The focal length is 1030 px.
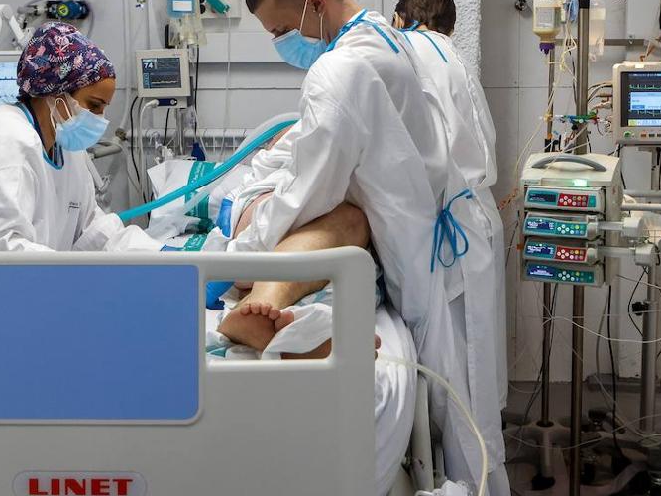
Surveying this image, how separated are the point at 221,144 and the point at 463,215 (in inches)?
77.9

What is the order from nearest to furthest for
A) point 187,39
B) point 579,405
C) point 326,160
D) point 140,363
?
point 140,363 < point 326,160 < point 579,405 < point 187,39

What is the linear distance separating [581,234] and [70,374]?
4.77ft

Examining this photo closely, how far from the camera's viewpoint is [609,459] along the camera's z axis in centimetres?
337

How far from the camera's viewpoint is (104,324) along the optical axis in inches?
55.9

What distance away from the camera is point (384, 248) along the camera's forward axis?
224 cm

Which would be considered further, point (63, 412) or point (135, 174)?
point (135, 174)

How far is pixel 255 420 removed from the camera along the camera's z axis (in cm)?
144

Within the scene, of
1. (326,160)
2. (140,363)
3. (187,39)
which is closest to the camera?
(140,363)

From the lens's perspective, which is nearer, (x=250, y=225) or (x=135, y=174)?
(x=250, y=225)

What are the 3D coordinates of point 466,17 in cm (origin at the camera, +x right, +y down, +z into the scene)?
(49, -83, 371)

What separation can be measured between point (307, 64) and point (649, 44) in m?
1.78

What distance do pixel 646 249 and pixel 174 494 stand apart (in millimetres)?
1478

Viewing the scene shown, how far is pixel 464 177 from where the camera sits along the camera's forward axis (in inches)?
96.4

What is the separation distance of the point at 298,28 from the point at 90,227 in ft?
2.65

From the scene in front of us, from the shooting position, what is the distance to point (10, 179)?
7.42 feet

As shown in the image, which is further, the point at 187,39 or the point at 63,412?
the point at 187,39

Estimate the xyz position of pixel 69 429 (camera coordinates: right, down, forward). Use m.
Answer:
(-0.36, 0.25, 1.44)

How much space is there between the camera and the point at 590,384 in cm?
414

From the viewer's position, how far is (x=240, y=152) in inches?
130

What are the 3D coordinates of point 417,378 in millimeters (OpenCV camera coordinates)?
(170, 254, 2005)

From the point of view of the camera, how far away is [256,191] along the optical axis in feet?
8.27

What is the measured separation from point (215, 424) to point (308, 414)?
5.1 inches
